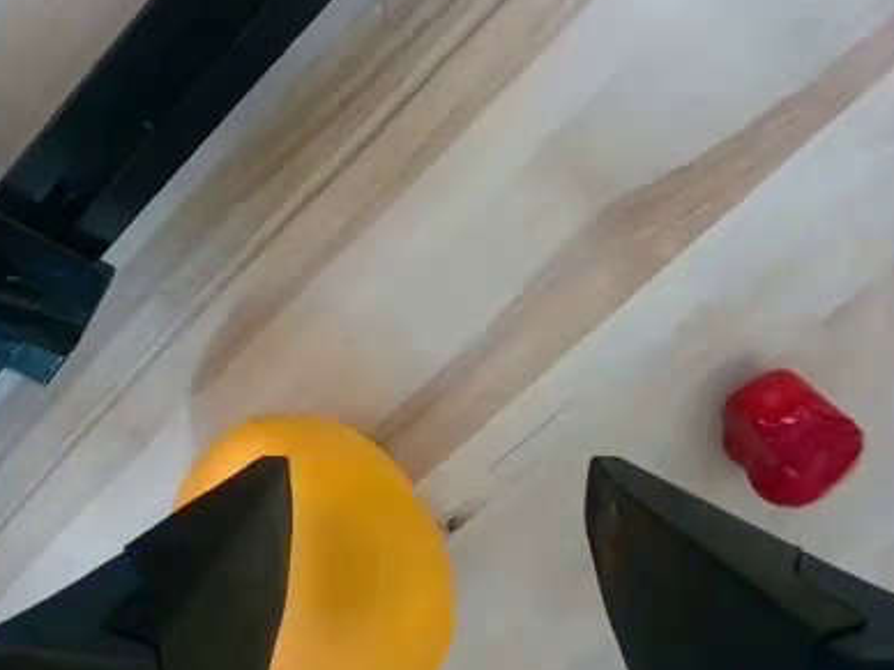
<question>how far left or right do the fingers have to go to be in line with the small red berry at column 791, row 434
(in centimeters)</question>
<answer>right: 8.2</answer>
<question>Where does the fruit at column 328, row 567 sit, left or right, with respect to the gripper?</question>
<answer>left</answer>
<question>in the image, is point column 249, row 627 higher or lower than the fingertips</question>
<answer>lower</answer>
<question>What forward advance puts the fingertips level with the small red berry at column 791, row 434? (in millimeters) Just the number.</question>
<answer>56</answer>
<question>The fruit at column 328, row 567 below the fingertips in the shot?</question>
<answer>yes</answer>
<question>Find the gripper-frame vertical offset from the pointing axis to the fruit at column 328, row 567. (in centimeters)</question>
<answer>down: 3.0</answer>
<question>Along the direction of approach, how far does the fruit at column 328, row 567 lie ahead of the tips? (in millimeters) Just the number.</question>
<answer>24</answer>
